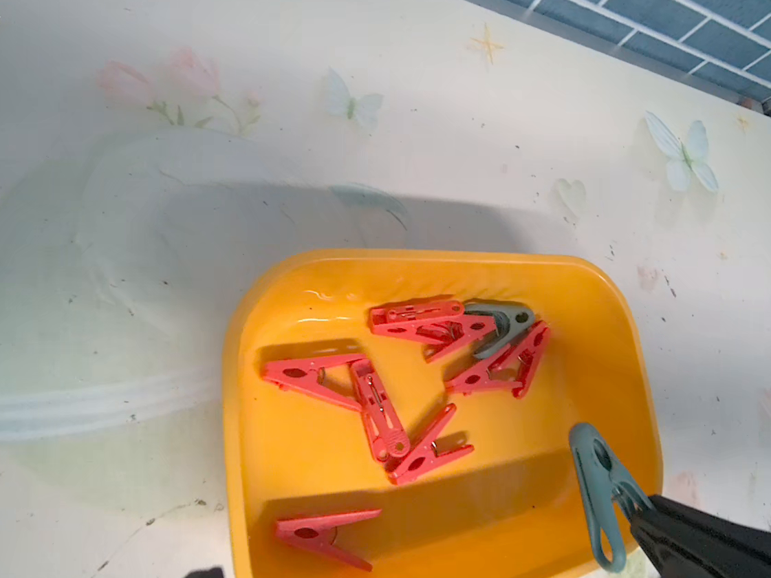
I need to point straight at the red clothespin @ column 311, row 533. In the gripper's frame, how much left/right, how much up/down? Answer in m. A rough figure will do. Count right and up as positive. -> -0.07, -0.12
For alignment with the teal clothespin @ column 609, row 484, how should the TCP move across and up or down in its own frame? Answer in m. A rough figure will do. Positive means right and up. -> 0.08, -0.09
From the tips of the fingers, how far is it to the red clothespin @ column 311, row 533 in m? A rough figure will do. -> 0.17
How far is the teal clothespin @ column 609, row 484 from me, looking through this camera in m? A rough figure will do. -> 0.23
